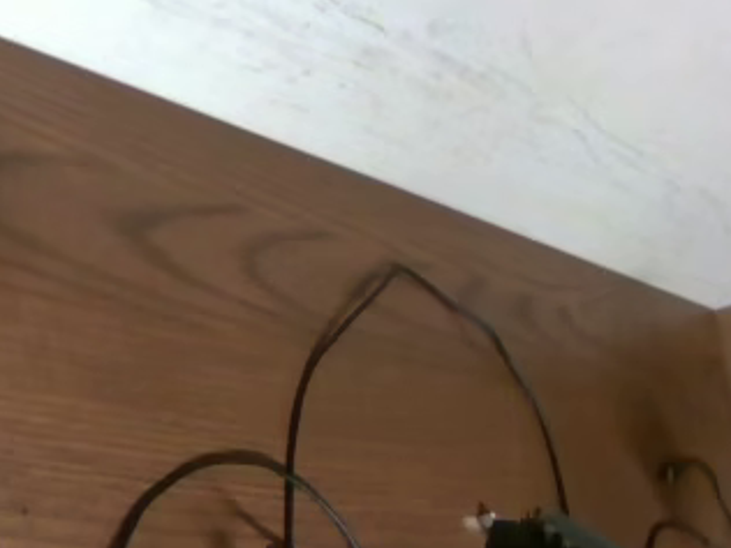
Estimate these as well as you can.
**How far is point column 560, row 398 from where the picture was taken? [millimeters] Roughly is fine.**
The distance between the lens and point column 560, row 398 is 766 millimetres.

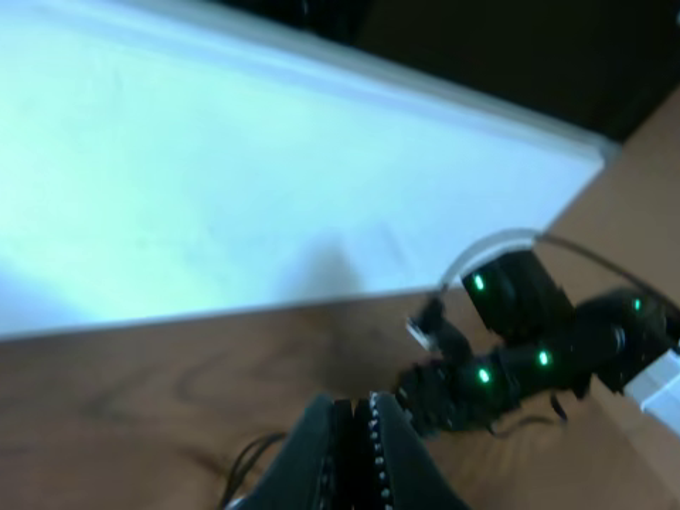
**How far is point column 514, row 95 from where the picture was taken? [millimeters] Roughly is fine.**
The distance between the lens and point column 514, row 95 is 682 millimetres.

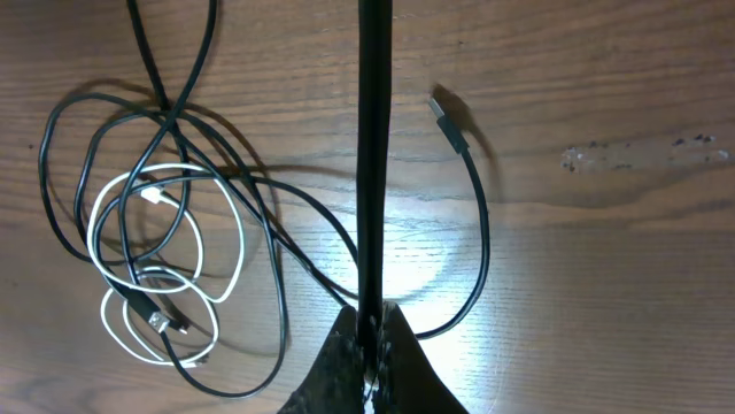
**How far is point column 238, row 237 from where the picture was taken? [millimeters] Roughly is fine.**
The distance between the lens and point column 238, row 237 is 290 millimetres.

